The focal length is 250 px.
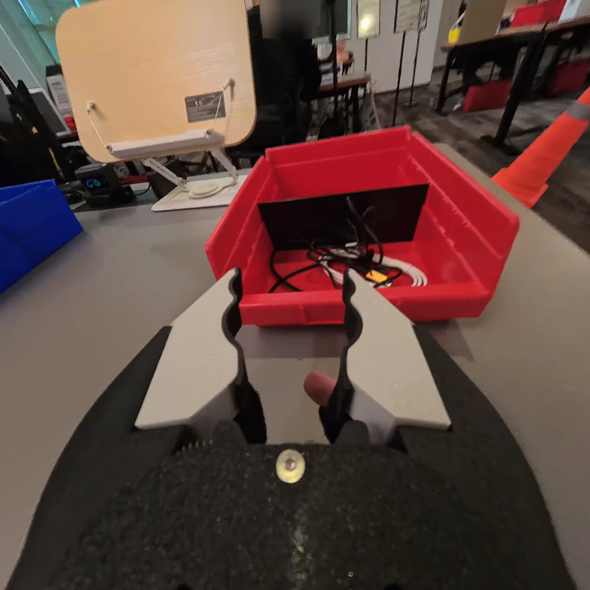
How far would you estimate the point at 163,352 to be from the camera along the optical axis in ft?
0.263

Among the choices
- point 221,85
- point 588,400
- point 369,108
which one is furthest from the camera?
point 369,108

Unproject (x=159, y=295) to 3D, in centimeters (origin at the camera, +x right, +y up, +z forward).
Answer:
(-17.9, -0.1, 32.7)

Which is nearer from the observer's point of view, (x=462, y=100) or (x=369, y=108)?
(x=369, y=108)

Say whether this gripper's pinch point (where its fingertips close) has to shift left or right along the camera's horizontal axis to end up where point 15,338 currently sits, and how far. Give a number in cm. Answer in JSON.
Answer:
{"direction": "left", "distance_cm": 34.8}

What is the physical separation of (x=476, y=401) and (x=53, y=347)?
39.6 cm

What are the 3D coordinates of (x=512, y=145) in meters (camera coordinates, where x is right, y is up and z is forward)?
(1.939, 1.334, 2.205)

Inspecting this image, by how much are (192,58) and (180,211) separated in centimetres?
25.6

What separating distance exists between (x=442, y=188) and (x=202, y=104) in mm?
412

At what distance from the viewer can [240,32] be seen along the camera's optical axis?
1.270 feet

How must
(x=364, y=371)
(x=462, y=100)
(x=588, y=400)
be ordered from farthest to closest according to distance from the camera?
(x=462, y=100) > (x=588, y=400) > (x=364, y=371)

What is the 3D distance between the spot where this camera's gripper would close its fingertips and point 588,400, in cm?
21.5

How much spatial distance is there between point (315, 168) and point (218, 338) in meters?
0.379

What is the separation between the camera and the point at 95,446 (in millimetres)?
56

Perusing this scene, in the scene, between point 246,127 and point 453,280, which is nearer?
point 453,280

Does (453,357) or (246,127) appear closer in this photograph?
(453,357)

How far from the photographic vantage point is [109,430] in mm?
59

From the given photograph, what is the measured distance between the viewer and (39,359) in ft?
0.903

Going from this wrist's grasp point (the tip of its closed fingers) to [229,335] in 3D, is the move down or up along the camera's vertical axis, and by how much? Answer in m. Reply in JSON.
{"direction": "down", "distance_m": 0.030}

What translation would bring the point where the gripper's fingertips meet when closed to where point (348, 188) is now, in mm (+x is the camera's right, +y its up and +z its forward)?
(88, 161, 257)

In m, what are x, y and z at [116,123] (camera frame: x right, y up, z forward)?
(-0.321, 0.310, 0.447)

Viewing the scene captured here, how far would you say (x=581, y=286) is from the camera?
0.232m

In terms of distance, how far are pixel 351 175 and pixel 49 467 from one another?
1.551ft

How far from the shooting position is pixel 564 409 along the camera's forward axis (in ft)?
0.538

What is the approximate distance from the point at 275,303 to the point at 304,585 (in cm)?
17.4

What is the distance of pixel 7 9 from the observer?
4040 millimetres

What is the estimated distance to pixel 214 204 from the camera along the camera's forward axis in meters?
0.518
